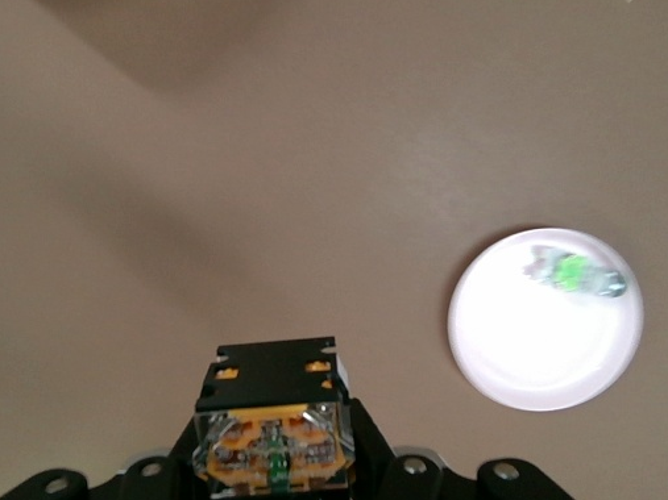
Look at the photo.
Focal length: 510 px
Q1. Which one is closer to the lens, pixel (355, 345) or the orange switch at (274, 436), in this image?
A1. Closer: the orange switch at (274, 436)

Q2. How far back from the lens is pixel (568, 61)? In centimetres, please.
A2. That's 49.0 centimetres.

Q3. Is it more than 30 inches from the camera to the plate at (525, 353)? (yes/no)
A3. No.

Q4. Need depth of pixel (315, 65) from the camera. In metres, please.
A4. Its depth is about 0.484 metres.

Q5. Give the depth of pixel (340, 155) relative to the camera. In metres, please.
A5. 0.496 metres from the camera.

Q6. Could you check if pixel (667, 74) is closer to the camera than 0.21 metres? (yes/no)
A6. No.

